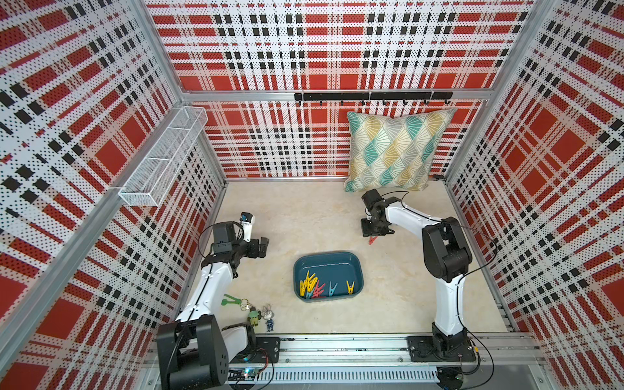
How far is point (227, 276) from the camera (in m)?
0.581
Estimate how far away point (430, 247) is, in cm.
56.0
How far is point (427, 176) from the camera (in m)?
1.123
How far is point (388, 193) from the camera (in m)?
0.947
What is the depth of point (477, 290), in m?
0.872
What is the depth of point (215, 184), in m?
1.241
